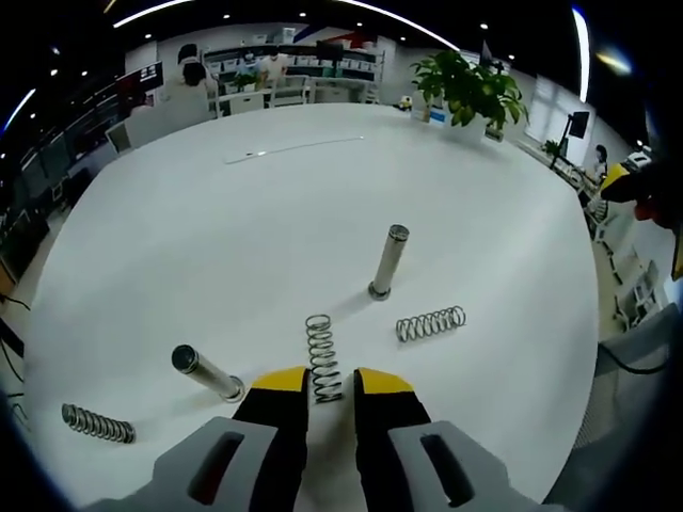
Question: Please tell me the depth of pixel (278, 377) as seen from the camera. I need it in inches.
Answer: About 3.6 in.

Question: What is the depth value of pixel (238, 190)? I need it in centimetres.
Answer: About 25.4 cm.

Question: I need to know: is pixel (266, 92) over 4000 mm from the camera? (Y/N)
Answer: N.

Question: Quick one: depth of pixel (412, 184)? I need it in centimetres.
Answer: About 29.4 cm.

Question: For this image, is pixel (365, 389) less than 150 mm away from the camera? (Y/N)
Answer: Y.

